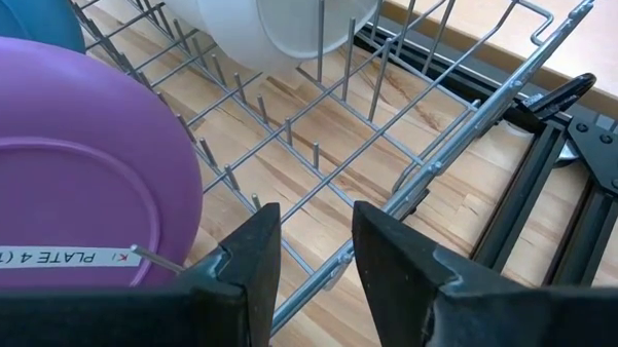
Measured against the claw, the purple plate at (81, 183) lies left.
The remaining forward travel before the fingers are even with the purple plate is 0.046 meters.
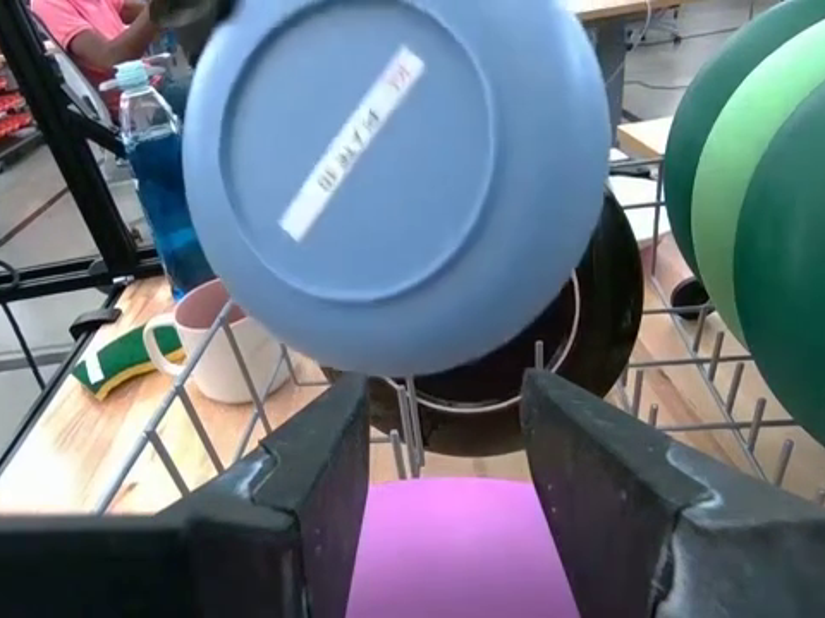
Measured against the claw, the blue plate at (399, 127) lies left.
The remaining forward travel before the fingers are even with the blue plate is 0.121 meters.
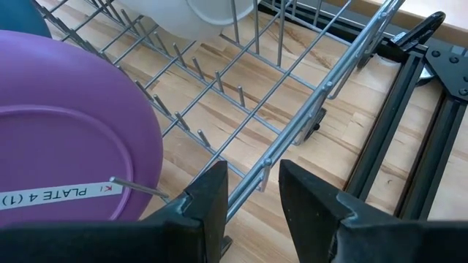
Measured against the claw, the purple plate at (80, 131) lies left.
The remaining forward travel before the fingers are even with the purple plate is 0.047 meters.
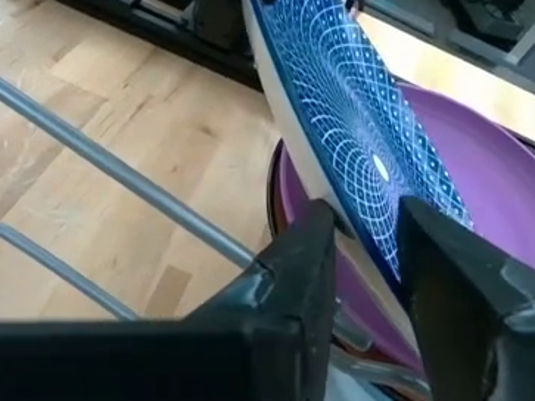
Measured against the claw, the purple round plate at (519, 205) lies right.
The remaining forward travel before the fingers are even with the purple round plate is 0.184 meters.
